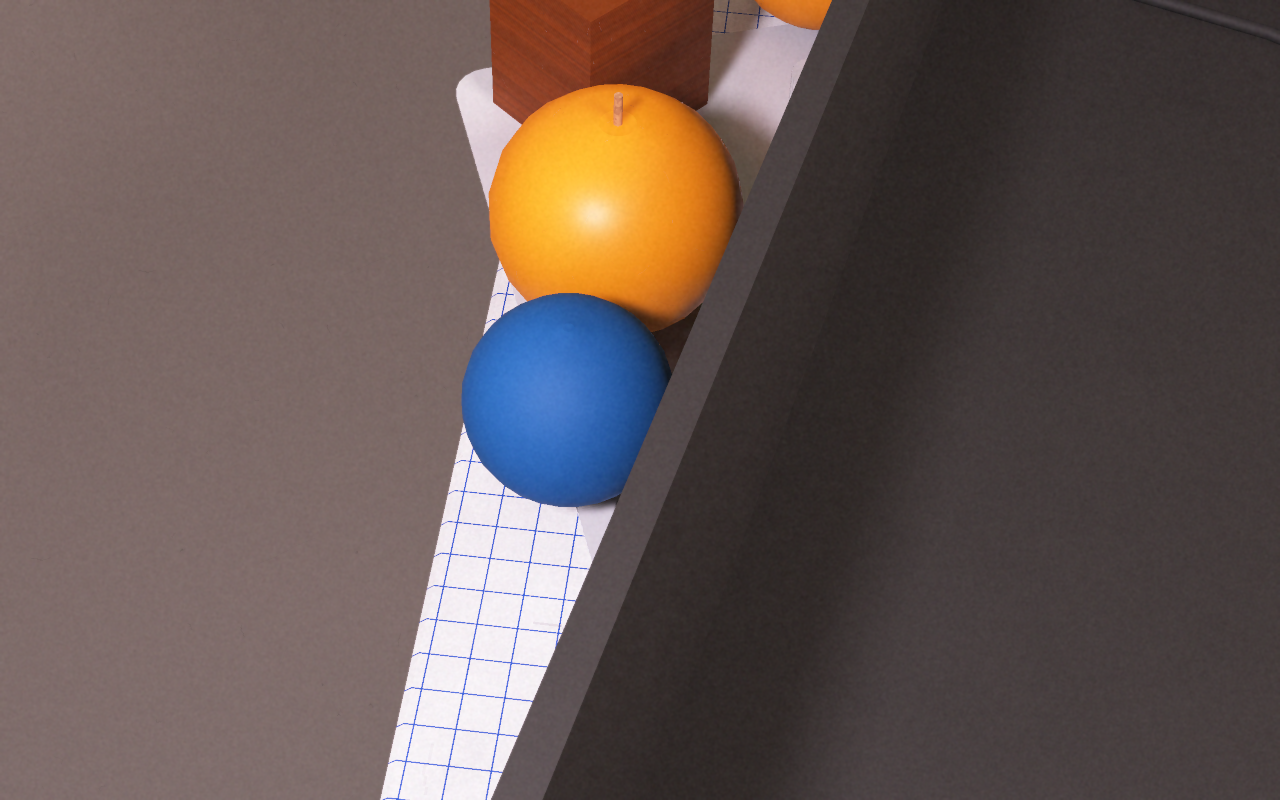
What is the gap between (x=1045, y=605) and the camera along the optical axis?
56.4cm

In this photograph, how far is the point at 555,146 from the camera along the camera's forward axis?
58.4 cm

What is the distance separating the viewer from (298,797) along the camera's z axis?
56.81 inches

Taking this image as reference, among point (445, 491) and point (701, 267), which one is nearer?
point (701, 267)

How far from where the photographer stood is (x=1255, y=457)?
59.9 cm

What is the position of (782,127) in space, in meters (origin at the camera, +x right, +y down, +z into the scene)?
(0.034, -0.065, 0.510)

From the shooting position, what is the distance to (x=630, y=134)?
1.913ft

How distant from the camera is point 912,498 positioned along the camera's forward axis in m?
0.587

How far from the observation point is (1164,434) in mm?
604

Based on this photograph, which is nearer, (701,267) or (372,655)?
(701,267)

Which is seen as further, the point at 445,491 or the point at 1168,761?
the point at 445,491

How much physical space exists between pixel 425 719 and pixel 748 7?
0.298m

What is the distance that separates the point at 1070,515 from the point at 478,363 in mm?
168

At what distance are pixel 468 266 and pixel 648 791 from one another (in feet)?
4.167

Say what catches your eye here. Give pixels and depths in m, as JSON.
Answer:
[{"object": "ball", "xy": [563, 397], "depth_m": 0.543}]

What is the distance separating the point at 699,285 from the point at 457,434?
107.1cm

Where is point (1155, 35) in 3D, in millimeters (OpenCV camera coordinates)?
(173, -123, 717)

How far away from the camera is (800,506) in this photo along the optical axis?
1.915ft
